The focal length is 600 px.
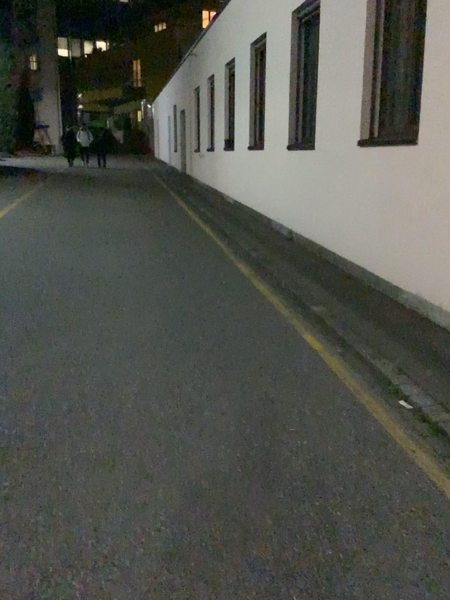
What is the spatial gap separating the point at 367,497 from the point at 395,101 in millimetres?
3558

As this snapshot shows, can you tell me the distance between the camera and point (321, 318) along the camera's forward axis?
4753 millimetres

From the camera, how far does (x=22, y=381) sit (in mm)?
3457

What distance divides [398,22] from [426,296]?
227cm

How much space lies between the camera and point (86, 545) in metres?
2.13

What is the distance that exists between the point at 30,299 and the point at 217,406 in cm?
244

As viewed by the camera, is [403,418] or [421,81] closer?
[403,418]

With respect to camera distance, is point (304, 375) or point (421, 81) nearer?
point (304, 375)

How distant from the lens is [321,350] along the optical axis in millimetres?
4123

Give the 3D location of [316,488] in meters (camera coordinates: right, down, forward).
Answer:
(0.38, 0.78, 2.51)

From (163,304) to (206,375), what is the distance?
1476 millimetres

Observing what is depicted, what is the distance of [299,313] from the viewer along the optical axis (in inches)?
193

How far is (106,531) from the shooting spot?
2.20 m

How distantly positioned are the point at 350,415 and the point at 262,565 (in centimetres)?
128

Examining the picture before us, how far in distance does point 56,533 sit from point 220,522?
0.59 meters

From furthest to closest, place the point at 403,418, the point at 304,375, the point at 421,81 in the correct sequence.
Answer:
the point at 421,81, the point at 304,375, the point at 403,418

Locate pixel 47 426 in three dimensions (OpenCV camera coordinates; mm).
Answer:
(-852, 607, 2942)

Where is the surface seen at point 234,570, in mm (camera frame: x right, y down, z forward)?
(31, 896, 2031)

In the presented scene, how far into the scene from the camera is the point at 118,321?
4.55 metres

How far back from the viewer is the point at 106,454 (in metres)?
2.71

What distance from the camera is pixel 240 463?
8.79ft

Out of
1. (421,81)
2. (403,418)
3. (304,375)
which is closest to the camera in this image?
(403,418)
